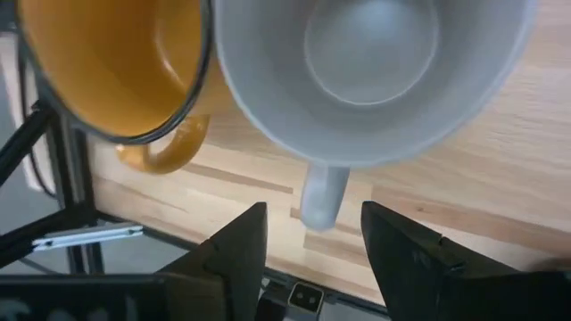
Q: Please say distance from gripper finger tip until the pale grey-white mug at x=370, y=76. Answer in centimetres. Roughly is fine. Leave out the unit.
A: 10
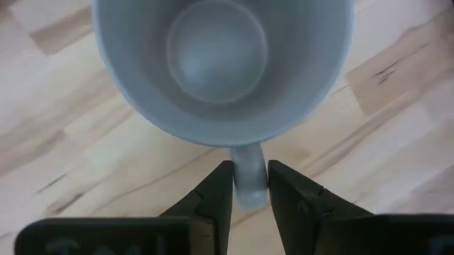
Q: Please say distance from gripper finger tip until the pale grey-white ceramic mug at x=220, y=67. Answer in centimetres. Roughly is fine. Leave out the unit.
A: 8
